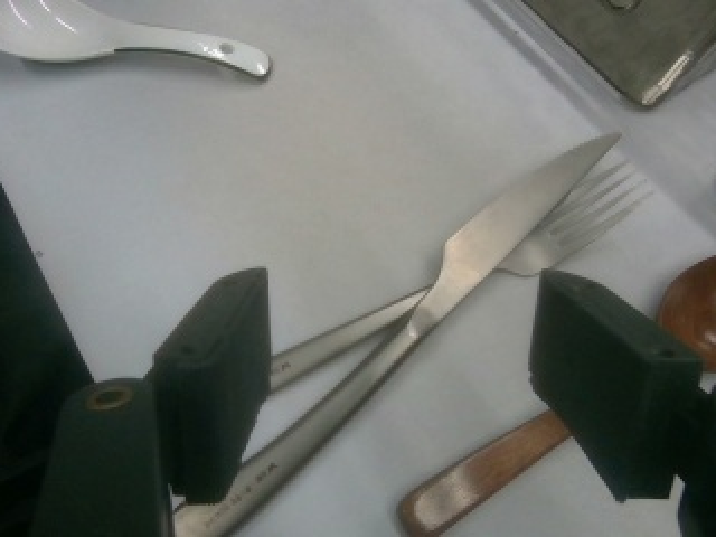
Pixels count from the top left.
**camera to the white ceramic spoon at (x=74, y=27) distance pls
A) 22.3 cm
B) 14.1 cm**
A) 22.3 cm

**Quick one: the steel knife at (x=509, y=220) nearer the lens than the spot at pixel (x=482, y=513)?
A) No
B) Yes**
A) No

**Which of the two, the spot at pixel (x=390, y=479) or the spot at pixel (x=1, y=294), is further from the camera?
A) the spot at pixel (x=390, y=479)
B) the spot at pixel (x=1, y=294)**
B) the spot at pixel (x=1, y=294)

**Is the camera more than 10 cm away from the spot at pixel (x=672, y=41)?
A) Yes
B) No**
A) Yes

**The white ceramic spoon at (x=74, y=27) from the steel knife at (x=509, y=220), distance?
A) 21.4 cm
B) 77.3 cm
C) 32.8 cm
D) 50.4 cm**
A) 21.4 cm

**Find the distance between the spot at pixel (x=341, y=25) and the spot at pixel (x=419, y=97).
A) 5.8 cm
B) 8.2 cm**
A) 5.8 cm

**Which lies at the greater depth: the spot at pixel (x=453, y=430) or the spot at pixel (x=419, y=97)?
A) the spot at pixel (x=453, y=430)
B) the spot at pixel (x=419, y=97)**
B) the spot at pixel (x=419, y=97)

**distance the spot at pixel (x=672, y=41) and the spot at pixel (x=482, y=513)
A) 63.3 cm
B) 43.3 cm
C) 29.7 cm
D) 20.3 cm**
D) 20.3 cm

